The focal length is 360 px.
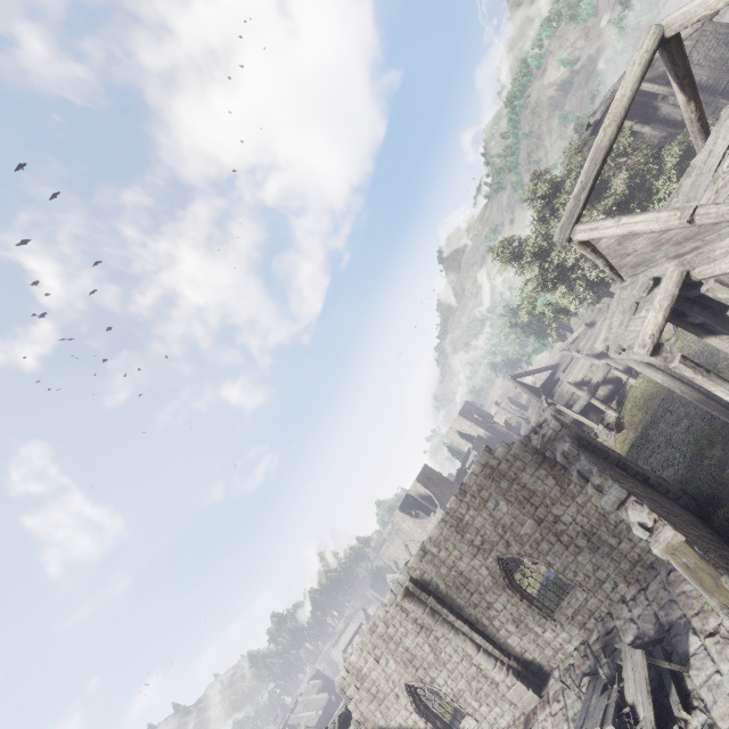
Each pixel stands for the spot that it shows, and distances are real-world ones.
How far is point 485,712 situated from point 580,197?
21053 millimetres

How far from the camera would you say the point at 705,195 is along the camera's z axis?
6586 millimetres

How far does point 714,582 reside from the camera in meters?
8.50

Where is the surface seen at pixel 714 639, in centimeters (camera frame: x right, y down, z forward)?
(932, 732, 970)

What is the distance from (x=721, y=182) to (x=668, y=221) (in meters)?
0.96

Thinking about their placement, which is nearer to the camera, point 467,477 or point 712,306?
point 712,306

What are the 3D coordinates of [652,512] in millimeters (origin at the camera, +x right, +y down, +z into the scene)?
(8193, 4202, 10383)

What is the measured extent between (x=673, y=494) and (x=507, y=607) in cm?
798

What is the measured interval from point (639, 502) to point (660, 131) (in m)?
24.8

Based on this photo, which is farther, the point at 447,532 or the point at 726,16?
the point at 726,16

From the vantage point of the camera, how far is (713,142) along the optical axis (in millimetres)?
6703

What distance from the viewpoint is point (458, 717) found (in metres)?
24.2

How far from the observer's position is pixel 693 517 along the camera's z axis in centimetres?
1197

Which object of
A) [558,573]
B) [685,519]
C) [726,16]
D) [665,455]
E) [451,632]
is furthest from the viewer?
[726,16]

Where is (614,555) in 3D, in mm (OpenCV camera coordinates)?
(9533, 7275, 13898)

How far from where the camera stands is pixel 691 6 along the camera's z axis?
26.0 feet

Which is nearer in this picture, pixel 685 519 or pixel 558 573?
pixel 685 519

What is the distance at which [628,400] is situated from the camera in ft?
72.9

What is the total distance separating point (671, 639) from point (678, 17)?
16.4 meters

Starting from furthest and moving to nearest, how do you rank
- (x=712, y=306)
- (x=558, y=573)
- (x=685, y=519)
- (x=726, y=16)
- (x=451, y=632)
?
(x=726, y=16) > (x=451, y=632) > (x=558, y=573) > (x=685, y=519) > (x=712, y=306)

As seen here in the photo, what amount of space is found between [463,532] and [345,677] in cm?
1051

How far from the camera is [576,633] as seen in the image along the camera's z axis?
14.6m

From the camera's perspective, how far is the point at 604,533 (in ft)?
45.9
